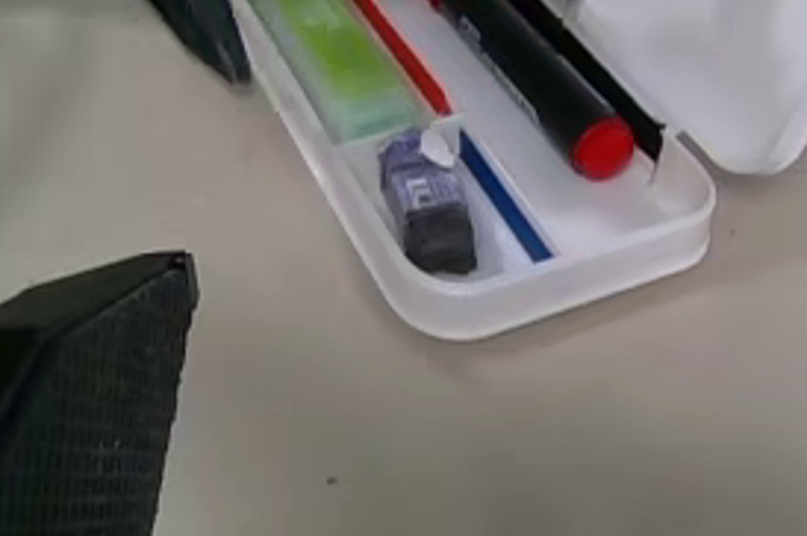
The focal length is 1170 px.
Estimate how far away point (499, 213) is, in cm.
28.7
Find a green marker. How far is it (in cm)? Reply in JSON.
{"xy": [334, 57], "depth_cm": 32.1}
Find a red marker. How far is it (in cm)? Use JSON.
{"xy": [564, 104], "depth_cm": 29.2}
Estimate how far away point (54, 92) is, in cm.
33.1
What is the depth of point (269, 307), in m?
0.264
